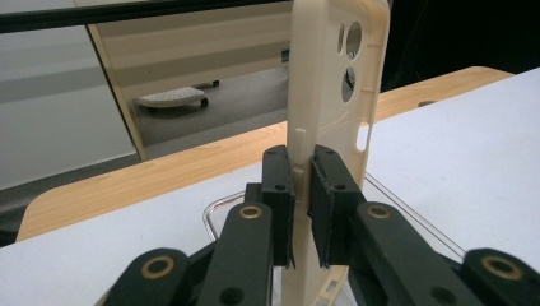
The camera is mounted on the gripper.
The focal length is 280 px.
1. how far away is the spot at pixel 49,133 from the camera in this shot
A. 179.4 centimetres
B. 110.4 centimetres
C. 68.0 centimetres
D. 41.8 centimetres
B
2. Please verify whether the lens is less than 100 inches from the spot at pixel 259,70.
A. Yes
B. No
A
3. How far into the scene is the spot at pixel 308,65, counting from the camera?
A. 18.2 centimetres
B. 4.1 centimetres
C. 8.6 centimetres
C
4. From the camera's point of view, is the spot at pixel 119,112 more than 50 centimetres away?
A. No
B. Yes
B
